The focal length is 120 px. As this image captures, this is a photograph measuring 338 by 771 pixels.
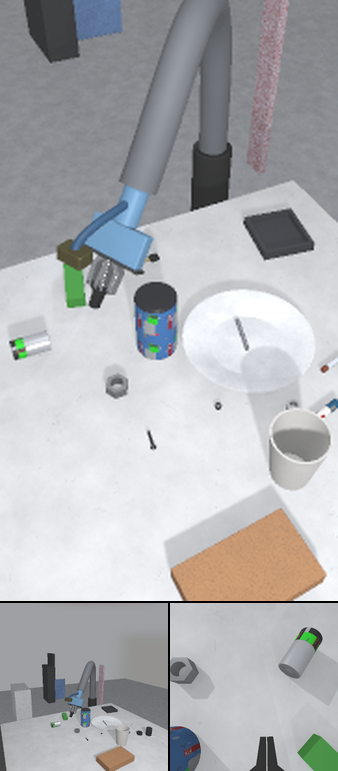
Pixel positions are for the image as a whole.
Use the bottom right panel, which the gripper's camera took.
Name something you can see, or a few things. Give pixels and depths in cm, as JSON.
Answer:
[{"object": "nut", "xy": [176, 669], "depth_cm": 17.9}, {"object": "battery", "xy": [300, 652], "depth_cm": 14.3}]

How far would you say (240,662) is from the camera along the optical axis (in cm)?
18.2

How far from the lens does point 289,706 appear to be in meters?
0.163

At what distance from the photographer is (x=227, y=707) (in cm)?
17.0

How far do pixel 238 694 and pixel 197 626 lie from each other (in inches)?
5.01

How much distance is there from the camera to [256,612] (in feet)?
0.647

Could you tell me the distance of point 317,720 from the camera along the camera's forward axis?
15.7 cm

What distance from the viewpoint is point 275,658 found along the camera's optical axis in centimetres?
17.9

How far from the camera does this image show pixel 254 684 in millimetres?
173

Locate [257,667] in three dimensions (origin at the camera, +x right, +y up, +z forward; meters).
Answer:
(0.006, 0.029, 0.178)

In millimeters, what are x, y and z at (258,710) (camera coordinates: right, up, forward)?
(7, -31, 166)

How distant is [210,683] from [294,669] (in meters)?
0.117

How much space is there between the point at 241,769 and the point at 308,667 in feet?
0.537

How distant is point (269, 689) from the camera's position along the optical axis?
0.559ft
